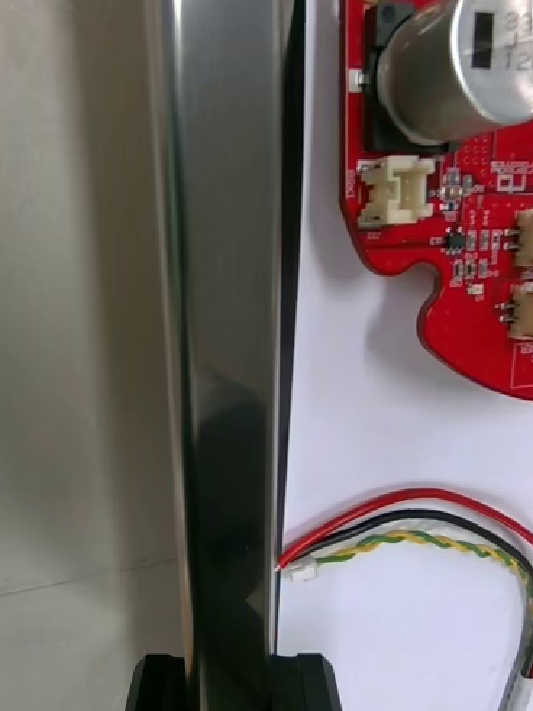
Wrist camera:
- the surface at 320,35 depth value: 0.083 metres.
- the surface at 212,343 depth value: 0.066 metres.
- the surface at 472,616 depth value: 0.144 metres.
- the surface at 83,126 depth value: 0.076 metres.
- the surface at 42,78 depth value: 0.073 metres.
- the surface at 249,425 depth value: 0.069 metres.
